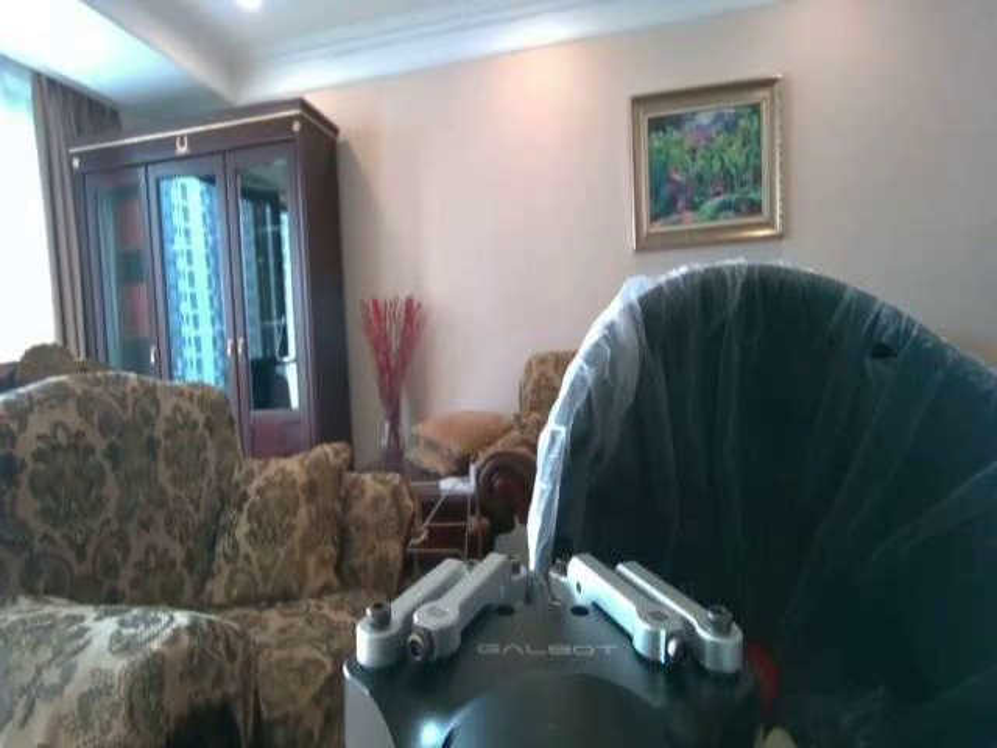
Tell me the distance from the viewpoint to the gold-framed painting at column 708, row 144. Looks like 2.73 meters.
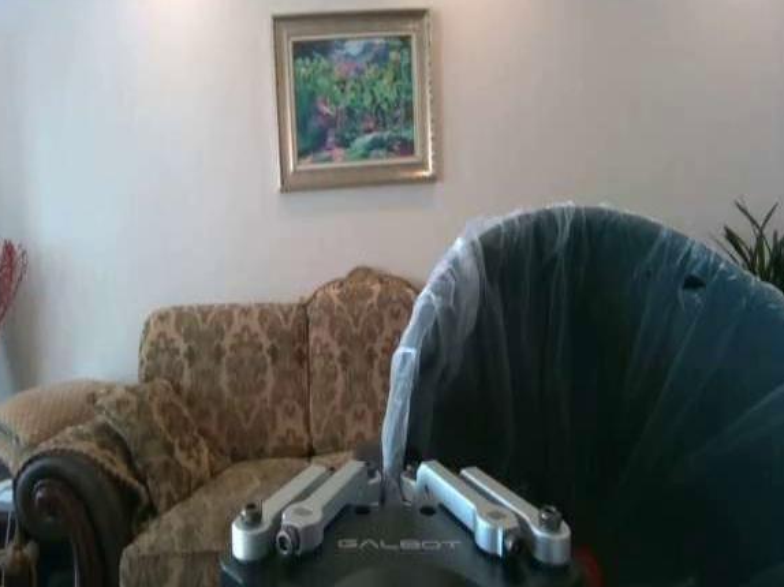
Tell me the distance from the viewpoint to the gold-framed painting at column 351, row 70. Looks like 2.20 meters.
